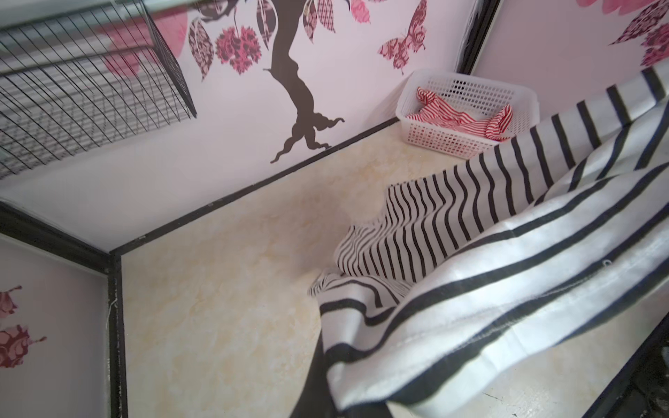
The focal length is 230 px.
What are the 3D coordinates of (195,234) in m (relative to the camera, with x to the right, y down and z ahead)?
(-0.356, 0.077, 0.588)

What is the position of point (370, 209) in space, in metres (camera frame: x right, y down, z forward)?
(0.086, 0.019, 0.599)

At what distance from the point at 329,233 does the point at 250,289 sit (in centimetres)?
21.1

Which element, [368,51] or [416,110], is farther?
[416,110]

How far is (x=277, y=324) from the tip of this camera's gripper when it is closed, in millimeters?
432

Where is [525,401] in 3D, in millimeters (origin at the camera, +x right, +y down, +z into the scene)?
(313, 311, 388)

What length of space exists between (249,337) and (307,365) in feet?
0.409

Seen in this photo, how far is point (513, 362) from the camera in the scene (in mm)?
75

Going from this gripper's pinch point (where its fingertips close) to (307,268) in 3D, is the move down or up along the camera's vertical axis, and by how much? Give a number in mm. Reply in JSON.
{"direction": "down", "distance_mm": 89}

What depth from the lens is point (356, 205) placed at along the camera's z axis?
0.608 m

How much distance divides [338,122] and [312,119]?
3.66 inches

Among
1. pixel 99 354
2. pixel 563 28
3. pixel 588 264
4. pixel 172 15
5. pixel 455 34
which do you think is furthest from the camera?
pixel 455 34

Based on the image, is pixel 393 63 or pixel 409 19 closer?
pixel 409 19

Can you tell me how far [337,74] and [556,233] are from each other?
624 millimetres

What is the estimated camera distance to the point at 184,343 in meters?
0.459

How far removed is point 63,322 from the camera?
16.89 inches

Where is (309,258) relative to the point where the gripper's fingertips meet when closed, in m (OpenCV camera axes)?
(-0.063, 0.071, 0.444)

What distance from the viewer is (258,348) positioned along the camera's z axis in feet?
1.469

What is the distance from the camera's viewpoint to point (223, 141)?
1.850ft

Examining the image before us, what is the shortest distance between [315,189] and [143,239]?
45.4 cm

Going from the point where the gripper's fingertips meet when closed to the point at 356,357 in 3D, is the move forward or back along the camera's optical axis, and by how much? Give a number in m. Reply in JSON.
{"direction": "back", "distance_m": 0.024}

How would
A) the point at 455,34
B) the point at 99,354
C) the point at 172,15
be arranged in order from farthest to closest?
1. the point at 455,34
2. the point at 99,354
3. the point at 172,15

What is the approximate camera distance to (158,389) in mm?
422

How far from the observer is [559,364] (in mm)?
411

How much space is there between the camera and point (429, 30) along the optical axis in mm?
684

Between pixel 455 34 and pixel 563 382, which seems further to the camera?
pixel 455 34

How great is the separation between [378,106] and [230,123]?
460 mm
